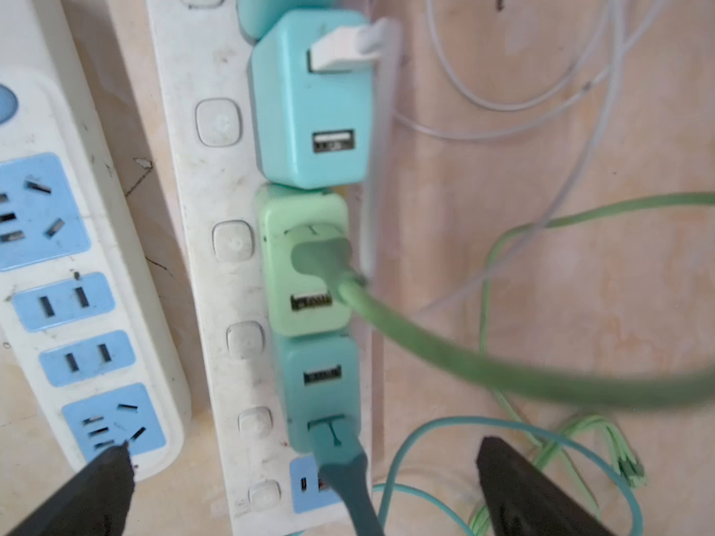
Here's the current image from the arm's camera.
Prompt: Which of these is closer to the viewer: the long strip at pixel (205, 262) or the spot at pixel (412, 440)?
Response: the long strip at pixel (205, 262)

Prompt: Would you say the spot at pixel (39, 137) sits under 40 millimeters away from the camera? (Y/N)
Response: N

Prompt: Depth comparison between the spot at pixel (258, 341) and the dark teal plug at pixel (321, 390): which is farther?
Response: the spot at pixel (258, 341)

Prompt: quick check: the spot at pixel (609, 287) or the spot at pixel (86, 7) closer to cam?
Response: the spot at pixel (86, 7)

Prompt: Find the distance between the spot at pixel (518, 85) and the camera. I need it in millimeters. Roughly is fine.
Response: about 197 millimeters

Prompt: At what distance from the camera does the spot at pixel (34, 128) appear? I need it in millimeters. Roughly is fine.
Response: about 103 millimeters

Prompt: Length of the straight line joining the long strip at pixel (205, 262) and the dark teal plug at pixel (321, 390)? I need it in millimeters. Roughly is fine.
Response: about 65 millimeters

